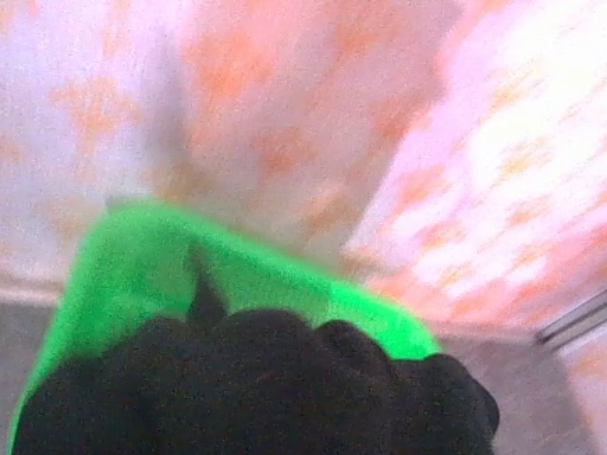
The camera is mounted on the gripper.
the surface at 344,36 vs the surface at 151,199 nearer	surface at 344,36
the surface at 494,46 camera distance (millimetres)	390
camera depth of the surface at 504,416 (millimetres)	684
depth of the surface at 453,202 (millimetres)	535
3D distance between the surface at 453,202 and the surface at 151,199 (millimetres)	283
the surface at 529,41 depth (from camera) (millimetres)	391
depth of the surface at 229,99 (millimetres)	394
